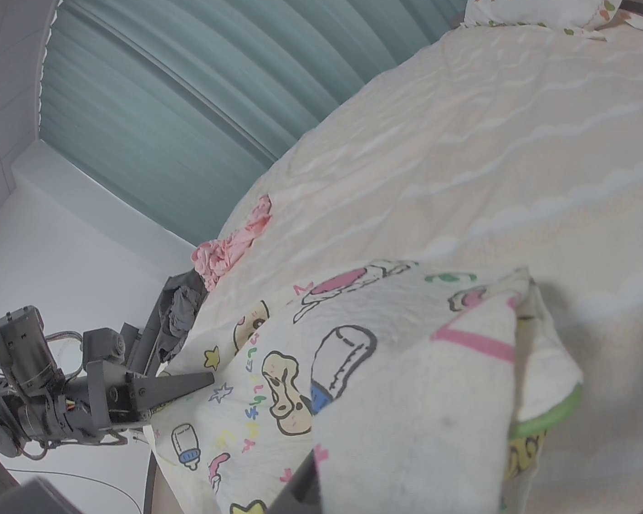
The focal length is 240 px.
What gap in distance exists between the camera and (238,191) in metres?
1.934

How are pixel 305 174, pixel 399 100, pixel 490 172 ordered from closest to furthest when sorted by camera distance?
pixel 490 172
pixel 399 100
pixel 305 174

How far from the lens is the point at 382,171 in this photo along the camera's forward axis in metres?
0.307

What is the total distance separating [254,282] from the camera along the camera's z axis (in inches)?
16.96

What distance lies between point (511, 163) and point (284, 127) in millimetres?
1553

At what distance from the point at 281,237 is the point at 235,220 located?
2.631 ft

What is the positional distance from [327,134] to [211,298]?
0.658m

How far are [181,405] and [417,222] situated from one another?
10.30 inches

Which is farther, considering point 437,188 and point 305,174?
point 305,174

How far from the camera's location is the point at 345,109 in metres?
0.868

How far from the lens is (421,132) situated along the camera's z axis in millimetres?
296

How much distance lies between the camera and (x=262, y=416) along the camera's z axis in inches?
5.69

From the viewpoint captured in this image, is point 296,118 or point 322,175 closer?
point 322,175

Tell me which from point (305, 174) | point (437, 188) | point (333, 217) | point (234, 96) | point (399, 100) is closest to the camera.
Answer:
point (437, 188)

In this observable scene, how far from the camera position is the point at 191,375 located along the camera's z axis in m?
0.176

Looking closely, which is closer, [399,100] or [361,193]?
[361,193]

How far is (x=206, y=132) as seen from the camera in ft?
5.063

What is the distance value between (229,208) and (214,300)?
1646mm

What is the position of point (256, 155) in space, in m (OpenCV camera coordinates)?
(-0.472, -0.725, 1.636)

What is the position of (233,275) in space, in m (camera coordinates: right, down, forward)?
(-0.230, 0.043, 0.603)

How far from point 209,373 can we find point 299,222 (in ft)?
0.971

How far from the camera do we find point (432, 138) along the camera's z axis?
0.266m

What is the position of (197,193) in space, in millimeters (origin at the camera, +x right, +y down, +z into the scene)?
(-1109, -578, 2015)
